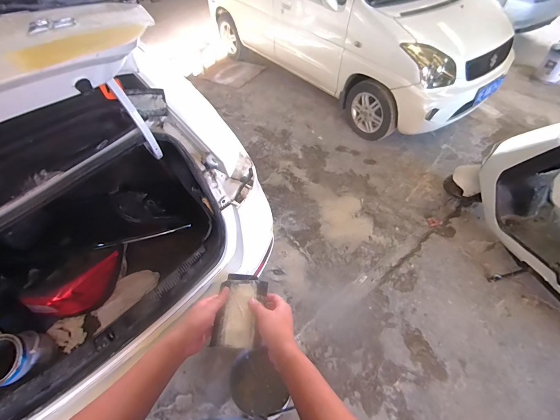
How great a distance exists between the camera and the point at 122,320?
3.445 ft

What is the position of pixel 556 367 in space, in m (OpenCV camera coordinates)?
(1.488, 0.848, 1.540)

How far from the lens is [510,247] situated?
1973mm

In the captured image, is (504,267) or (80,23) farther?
(504,267)

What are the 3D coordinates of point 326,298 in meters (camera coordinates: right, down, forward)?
(0.304, 0.581, 1.877)

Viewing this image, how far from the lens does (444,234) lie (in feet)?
7.073

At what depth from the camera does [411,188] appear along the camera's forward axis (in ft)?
8.087

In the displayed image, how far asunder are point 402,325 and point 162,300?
137.1cm

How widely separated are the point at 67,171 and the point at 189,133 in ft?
1.231

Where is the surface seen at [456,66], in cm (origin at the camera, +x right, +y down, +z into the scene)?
(142.9, -116.2, 231.3)

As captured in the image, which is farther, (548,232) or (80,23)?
(548,232)

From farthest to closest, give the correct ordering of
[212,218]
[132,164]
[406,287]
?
[406,287] > [132,164] > [212,218]

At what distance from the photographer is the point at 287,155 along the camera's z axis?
2775mm

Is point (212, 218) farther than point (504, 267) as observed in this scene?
No

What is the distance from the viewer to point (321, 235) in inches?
83.08

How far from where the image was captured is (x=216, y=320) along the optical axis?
606 millimetres

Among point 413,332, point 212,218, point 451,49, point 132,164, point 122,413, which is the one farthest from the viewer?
point 451,49

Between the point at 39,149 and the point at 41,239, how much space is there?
56.6 centimetres

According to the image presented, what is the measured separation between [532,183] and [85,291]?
7.677 feet

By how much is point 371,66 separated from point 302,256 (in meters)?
1.753

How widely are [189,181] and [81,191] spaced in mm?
794

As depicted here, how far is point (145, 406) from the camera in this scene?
48.4 centimetres

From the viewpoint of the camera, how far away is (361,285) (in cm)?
188.7
